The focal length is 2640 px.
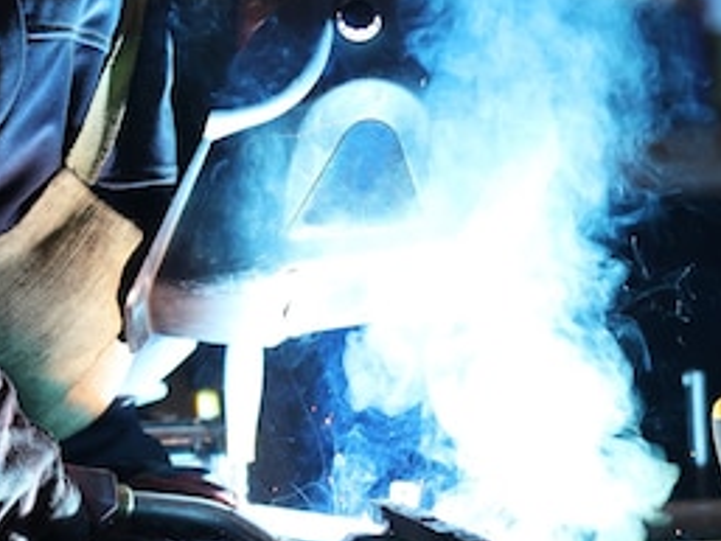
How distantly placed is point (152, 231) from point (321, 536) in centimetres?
37

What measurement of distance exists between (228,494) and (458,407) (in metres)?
0.33

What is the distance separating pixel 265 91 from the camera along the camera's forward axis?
8.97 feet

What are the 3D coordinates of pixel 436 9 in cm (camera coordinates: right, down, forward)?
(8, -28, 286)

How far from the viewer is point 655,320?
3092mm

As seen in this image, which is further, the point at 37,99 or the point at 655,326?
the point at 655,326

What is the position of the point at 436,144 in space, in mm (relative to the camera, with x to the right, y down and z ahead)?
(82, -137, 2874)

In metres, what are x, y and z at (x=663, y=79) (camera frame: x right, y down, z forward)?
(0.35, -0.22, 3.08)

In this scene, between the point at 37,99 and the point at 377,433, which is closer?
the point at 37,99

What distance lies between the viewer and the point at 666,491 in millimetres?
3089

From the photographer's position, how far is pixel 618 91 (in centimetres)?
302

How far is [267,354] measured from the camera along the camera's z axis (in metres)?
3.14

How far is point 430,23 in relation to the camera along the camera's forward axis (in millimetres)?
2860

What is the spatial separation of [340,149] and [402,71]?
0.11 metres

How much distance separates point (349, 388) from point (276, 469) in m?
0.14

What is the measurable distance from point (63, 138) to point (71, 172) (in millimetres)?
40

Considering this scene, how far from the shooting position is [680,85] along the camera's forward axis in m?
3.09

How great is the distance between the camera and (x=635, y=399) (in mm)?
3093

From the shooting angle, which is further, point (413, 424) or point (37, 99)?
point (413, 424)

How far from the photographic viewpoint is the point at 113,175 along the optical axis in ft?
8.98

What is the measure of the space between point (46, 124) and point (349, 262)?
15.3 inches
